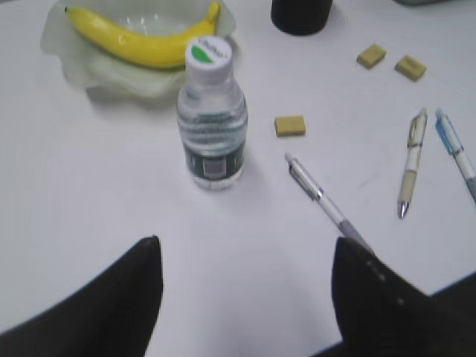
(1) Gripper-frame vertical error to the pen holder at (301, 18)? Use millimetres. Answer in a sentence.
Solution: In the end effector's frame, the vertical correction needed to align with the pen holder at (301, 18) is 81 millimetres up.
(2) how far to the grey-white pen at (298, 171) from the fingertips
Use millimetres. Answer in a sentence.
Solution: The gap between the jaw tips and the grey-white pen at (298, 171) is about 274 millimetres.
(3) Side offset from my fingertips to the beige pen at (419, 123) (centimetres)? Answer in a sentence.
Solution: Measured left/right from the fingertips, the beige pen at (419, 123) sits 20.1 centimetres right.
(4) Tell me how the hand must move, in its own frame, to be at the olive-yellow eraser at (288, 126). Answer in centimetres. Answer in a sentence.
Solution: The TCP reaches the olive-yellow eraser at (288, 126) after a tool-frame translation of 5.1 centimetres right, 3.0 centimetres down and 29.6 centimetres forward.
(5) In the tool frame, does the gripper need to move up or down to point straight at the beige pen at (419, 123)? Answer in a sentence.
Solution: For pointing at the beige pen at (419, 123), the required vertical shift in the tool frame is down.
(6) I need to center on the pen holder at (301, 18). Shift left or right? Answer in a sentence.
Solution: Relative to the gripper, the pen holder at (301, 18) is on the right.
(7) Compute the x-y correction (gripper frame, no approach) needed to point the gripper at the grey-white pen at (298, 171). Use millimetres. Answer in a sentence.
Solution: The sideways and vertical offset from the gripper's axis to the grey-white pen at (298, 171) is 59 millimetres right and 70 millimetres down.
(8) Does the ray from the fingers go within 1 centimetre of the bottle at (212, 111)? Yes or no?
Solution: no
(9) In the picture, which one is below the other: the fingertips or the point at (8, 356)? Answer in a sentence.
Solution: The point at (8, 356) appears below the fingertips in the picture.
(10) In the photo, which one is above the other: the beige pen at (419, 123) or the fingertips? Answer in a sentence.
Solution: The beige pen at (419, 123) appears above the fingertips in the photo.
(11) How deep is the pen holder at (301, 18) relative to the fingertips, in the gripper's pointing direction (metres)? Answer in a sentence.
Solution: For the fingertips to be even with the pen holder at (301, 18), the arm must advance 0.407 metres.
